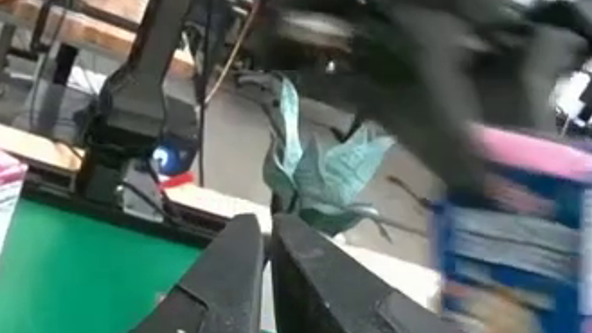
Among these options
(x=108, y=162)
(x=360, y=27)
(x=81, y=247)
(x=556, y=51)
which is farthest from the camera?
(x=108, y=162)

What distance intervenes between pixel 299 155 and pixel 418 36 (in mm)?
367

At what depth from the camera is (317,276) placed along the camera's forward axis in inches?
3.21

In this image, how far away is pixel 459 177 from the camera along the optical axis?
247 millimetres

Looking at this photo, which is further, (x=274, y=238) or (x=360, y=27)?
(x=360, y=27)

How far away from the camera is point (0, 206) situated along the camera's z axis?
0.454 metres

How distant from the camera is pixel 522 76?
27.6cm

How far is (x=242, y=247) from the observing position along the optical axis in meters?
0.090

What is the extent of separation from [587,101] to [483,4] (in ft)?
15.899

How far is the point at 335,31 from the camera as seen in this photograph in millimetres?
246

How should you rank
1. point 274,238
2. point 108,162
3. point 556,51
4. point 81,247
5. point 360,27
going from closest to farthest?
point 274,238 → point 360,27 → point 556,51 → point 81,247 → point 108,162

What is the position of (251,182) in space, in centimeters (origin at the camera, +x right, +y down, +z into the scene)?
(-25.7, 8.7, 325.8)

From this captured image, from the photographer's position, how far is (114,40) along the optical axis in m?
1.624

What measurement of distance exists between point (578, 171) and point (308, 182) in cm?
37.3

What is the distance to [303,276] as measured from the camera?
0.272ft

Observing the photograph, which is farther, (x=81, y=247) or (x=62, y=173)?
(x=62, y=173)

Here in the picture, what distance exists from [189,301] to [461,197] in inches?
7.60

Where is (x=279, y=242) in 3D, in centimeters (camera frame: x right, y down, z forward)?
(-0.3, 1.2, 9.6)

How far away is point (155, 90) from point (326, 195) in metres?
0.221

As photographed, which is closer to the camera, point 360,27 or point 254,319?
point 254,319

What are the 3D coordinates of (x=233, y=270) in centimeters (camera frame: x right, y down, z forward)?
(-0.9, 1.4, 8.2)

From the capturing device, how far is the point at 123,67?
2.088 feet

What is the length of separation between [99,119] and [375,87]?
45.5 centimetres
